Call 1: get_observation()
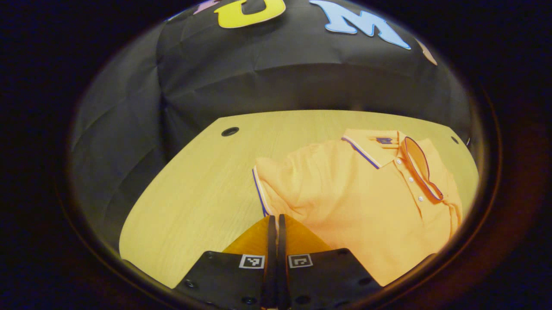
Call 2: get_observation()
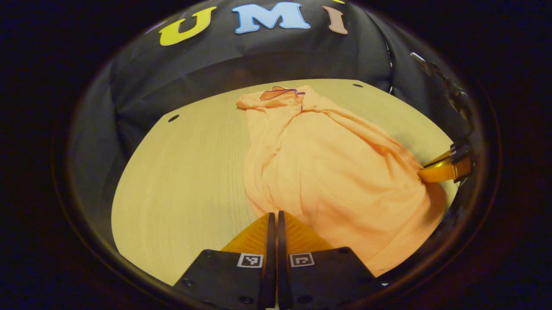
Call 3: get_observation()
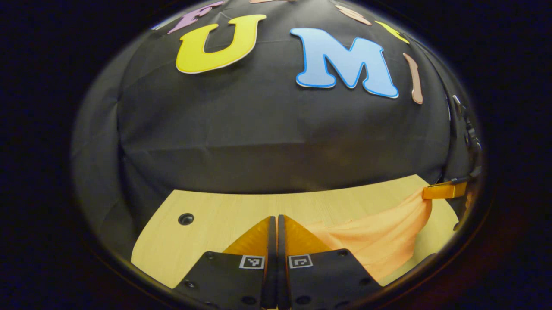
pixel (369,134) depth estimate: 39.1 centimetres
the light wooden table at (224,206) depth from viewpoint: 40.8 centimetres
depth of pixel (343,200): 41.4 centimetres
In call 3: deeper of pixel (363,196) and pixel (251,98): pixel (363,196)
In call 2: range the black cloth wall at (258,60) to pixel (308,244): 75.8 centimetres
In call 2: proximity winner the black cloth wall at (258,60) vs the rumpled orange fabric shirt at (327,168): the rumpled orange fabric shirt
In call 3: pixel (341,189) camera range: 47.5 centimetres
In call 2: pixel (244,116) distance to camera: 34.5 centimetres
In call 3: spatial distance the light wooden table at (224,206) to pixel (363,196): 49.4 centimetres
